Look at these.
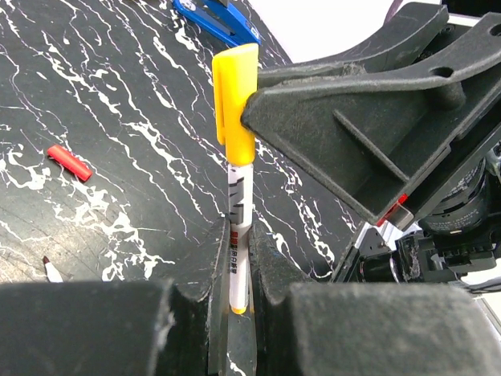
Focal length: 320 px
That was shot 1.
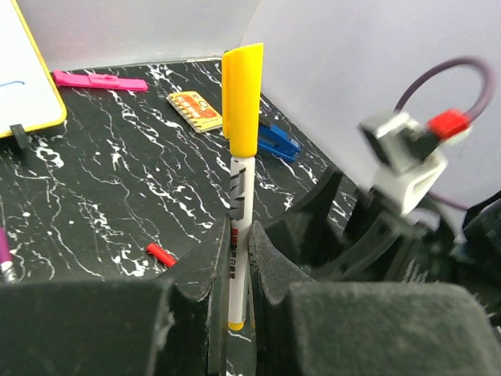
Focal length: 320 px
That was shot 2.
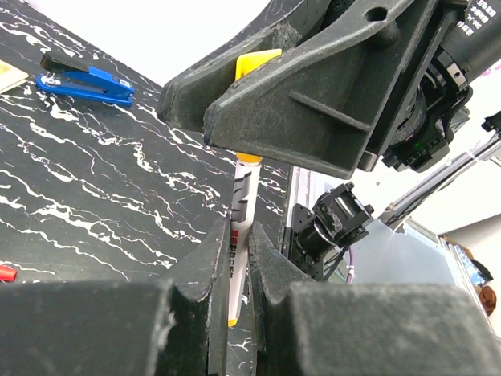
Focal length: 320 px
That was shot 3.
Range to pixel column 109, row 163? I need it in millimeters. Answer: Approx. 472 millimetres.
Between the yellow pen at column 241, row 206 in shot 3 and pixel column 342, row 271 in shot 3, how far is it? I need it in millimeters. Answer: Approx. 510 millimetres.
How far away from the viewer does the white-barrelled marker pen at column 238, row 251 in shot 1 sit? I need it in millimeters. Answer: Approx. 140 millimetres.
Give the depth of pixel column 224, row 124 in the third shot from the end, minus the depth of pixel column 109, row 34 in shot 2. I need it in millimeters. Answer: -465 millimetres.
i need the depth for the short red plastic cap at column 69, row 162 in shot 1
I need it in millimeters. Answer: Approx. 288 millimetres.
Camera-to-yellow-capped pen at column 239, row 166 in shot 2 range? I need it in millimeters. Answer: Approx. 125 millimetres.
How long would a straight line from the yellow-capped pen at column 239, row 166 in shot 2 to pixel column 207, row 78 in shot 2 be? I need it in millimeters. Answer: Approx. 672 millimetres.
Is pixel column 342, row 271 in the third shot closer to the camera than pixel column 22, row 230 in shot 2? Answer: No.
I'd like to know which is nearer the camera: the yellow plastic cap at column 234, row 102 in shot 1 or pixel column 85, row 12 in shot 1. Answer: The yellow plastic cap at column 234, row 102 in shot 1.
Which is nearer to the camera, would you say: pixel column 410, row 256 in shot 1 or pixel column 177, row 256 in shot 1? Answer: Pixel column 177, row 256 in shot 1.
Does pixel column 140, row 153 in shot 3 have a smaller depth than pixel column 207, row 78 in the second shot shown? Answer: Yes.
